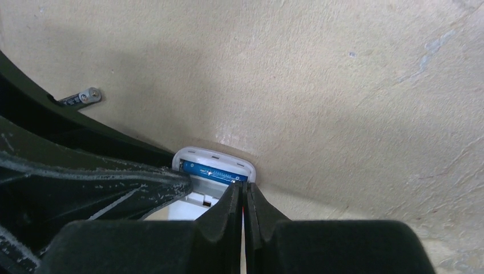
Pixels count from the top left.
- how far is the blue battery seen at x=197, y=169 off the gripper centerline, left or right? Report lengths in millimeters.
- 29 millimeters left.
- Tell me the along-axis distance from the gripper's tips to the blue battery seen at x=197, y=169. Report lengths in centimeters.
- Approximately 1.2 centimeters.
